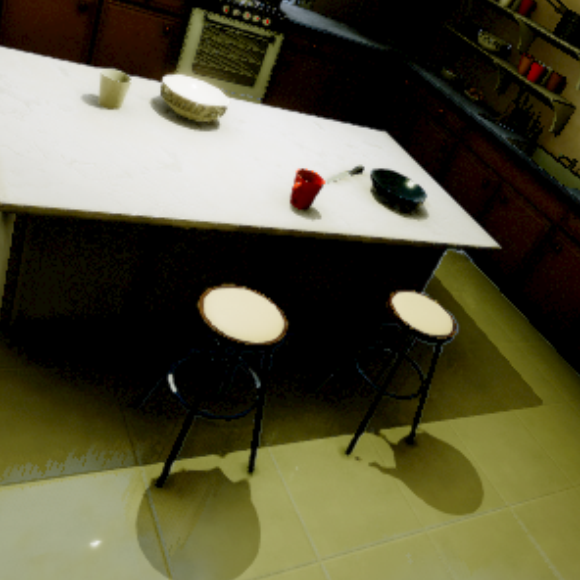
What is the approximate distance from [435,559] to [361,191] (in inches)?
61.5

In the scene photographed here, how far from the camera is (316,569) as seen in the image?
7.08ft

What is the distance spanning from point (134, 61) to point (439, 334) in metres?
3.30

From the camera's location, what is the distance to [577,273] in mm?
3835

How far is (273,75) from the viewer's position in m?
5.07

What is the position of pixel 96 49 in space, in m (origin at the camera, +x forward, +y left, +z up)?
(4.46, 1.29, 1.65)

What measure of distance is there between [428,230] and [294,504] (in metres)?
1.28

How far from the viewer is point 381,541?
7.65 feet

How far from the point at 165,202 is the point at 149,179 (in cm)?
14

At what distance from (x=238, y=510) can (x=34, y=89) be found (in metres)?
1.71

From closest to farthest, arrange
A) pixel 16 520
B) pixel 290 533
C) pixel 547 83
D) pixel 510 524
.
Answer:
pixel 16 520 < pixel 290 533 < pixel 510 524 < pixel 547 83

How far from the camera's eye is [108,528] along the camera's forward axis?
2.05 metres

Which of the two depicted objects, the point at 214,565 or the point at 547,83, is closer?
the point at 214,565

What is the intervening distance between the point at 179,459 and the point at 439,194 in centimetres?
180

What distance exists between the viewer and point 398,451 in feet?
8.99

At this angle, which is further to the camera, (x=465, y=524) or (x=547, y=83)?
(x=547, y=83)

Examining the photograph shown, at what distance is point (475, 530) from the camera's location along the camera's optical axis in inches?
99.4

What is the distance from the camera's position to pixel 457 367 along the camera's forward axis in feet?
11.2

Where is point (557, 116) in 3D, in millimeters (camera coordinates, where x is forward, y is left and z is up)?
(4478, -2016, 1300)

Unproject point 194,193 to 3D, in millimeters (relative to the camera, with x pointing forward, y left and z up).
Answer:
(2252, 319, 343)

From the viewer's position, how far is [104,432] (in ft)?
7.64

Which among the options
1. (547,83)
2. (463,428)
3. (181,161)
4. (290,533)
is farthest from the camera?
(547,83)

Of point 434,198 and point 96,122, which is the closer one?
point 96,122
